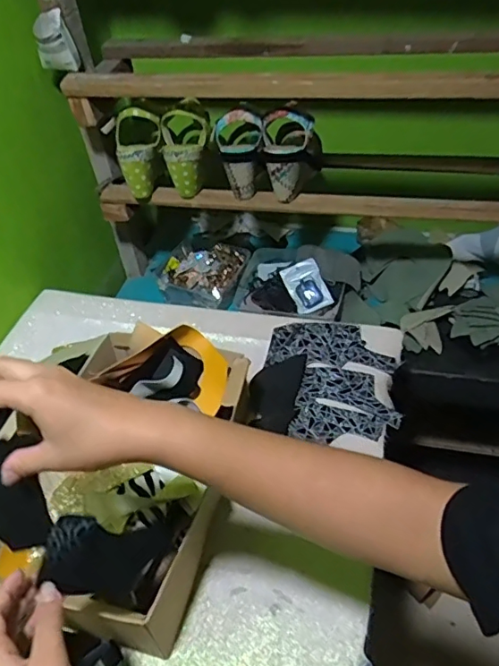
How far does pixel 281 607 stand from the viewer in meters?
0.56

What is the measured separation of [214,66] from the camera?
90.2 centimetres

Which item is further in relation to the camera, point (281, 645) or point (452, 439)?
point (452, 439)

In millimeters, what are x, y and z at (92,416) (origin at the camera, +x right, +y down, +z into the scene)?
(-102, 54, 347)

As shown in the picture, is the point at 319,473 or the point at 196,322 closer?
the point at 319,473

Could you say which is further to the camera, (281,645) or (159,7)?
(159,7)

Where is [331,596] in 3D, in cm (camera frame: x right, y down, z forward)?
(8.7, 27.9, 56.7)

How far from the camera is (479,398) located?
935 millimetres

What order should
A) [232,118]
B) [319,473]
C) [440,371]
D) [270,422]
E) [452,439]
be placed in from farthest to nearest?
[452,439], [440,371], [232,118], [270,422], [319,473]

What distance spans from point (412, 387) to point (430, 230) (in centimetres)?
41.3

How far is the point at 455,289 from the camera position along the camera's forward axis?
3.433 feet

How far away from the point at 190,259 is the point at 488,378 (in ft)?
1.94

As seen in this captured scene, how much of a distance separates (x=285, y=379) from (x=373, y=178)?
0.49 metres

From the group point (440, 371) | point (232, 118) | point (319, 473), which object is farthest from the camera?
point (440, 371)

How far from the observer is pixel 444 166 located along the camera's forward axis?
2.999 ft

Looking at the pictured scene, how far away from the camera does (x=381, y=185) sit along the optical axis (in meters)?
1.05

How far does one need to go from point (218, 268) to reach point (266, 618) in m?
0.66

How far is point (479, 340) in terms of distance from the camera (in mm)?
941

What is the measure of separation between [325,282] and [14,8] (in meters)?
0.64

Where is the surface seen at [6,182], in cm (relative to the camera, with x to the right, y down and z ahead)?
(-37.0, -23.0, 81.4)

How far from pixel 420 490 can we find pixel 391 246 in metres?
0.78

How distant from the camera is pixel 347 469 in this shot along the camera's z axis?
367mm

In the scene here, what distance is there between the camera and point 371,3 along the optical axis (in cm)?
87.5
